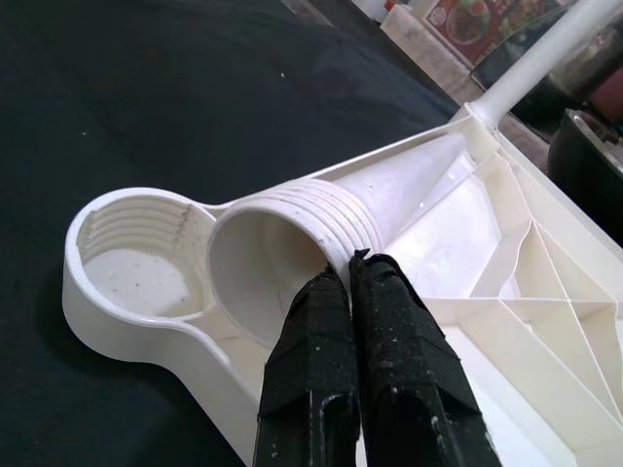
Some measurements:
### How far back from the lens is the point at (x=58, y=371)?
135 millimeters

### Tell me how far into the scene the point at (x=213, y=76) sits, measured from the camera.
307 millimeters

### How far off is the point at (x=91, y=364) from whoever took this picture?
140 millimeters

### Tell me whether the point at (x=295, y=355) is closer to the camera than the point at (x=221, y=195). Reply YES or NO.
YES

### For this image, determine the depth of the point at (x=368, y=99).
443 millimeters

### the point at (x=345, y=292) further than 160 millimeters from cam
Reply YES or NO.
NO

